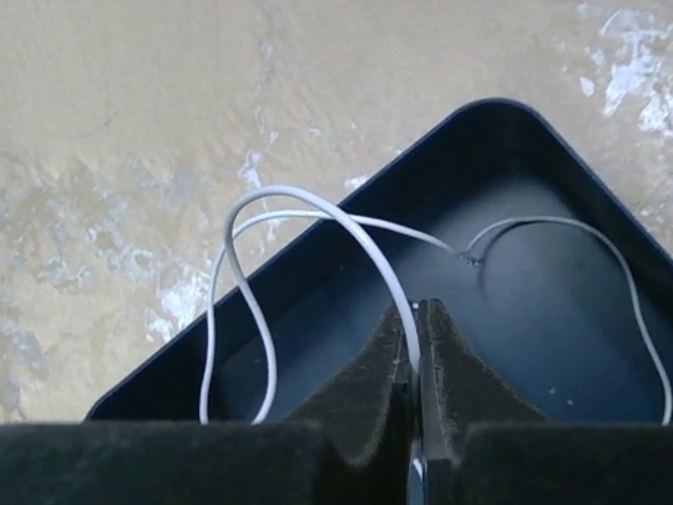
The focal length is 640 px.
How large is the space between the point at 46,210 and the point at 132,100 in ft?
0.208

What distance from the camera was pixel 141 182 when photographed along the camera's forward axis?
0.966 feet

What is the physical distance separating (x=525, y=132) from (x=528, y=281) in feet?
0.191

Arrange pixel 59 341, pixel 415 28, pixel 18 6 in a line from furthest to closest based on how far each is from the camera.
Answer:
pixel 18 6 → pixel 59 341 → pixel 415 28

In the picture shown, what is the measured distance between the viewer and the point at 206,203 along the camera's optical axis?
28.3 cm

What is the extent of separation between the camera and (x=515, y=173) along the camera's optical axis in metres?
0.240

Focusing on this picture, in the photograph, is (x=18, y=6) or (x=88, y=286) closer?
(x=88, y=286)

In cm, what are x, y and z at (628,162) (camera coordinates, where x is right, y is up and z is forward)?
(11.1, 3.5, 23.1)

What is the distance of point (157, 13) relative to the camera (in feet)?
1.011

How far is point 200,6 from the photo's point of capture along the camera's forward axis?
302 millimetres

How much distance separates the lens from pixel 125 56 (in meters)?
0.309

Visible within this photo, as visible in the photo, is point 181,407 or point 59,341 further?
point 59,341

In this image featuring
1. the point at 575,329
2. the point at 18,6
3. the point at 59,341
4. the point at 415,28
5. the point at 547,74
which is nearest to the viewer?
the point at 575,329

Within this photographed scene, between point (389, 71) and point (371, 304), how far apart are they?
0.099 metres

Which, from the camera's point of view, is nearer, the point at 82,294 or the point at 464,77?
the point at 464,77

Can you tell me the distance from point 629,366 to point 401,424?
6.74 inches

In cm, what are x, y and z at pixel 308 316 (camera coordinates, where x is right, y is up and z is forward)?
(-1.0, -2.5, 25.7)

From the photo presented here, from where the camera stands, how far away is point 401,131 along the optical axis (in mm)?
261

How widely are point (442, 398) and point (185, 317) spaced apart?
205 millimetres

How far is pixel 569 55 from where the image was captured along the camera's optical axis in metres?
0.245

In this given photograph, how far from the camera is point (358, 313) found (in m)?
0.251

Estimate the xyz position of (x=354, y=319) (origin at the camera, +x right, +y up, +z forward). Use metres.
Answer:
(0.008, -0.026, 0.251)

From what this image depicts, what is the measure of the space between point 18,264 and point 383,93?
0.181 meters
